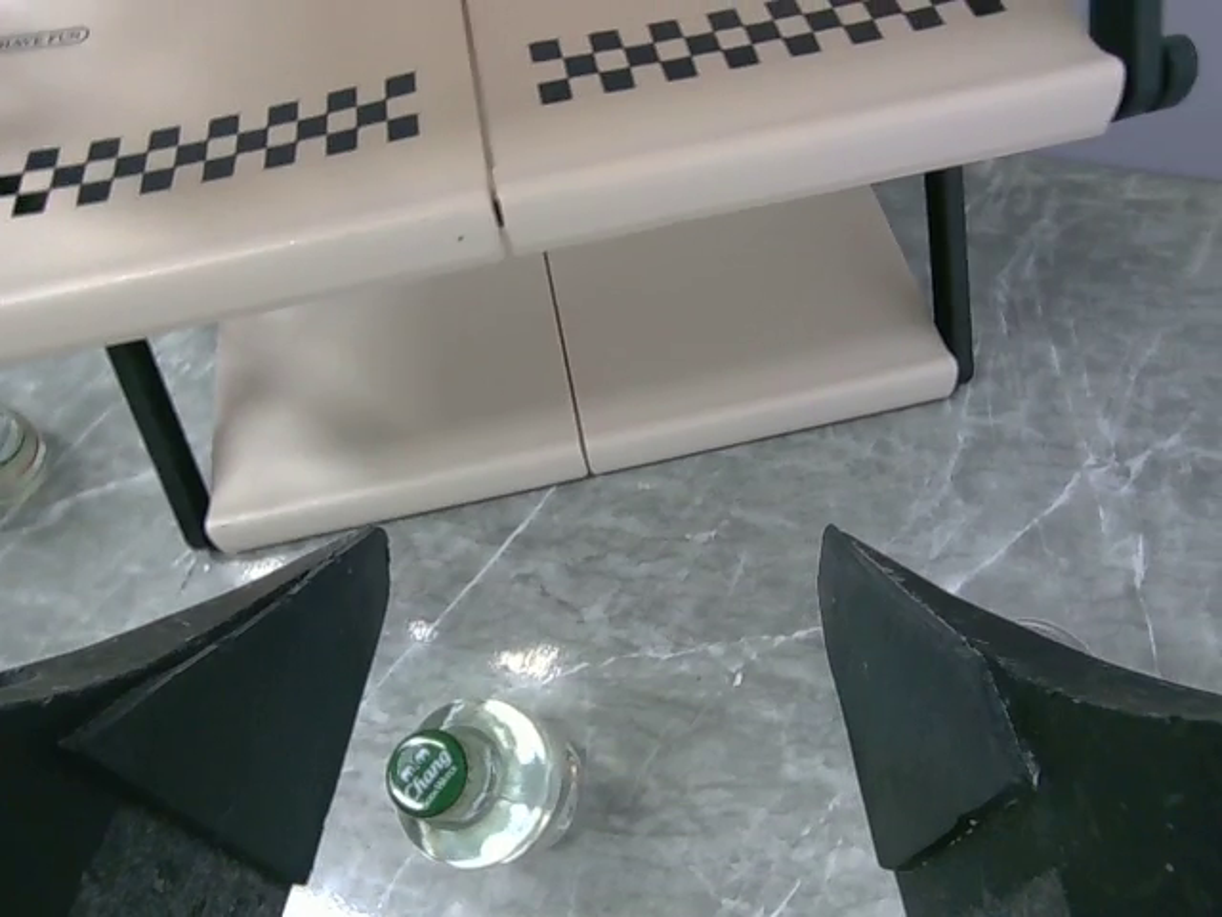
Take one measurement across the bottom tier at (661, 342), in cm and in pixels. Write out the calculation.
Real size ≈ 45.2 cm
Edges: (215, 439), (915, 287)
Size in the image = √((915 - 215)² + (439 - 287)²) = 716 px
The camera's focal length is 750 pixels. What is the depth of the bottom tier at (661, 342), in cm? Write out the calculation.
Distance from the camera = focal length × real size / size in the image = 750 × 45.2 / 716 = 47.3 cm
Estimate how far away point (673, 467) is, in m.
0.465
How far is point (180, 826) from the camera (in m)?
0.082
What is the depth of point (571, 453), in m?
0.448
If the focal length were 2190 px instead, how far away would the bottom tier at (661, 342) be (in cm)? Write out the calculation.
Distance from the camera = focal length × real size / size in the image = 2190 × 45.2 / 716 = 138.3 cm
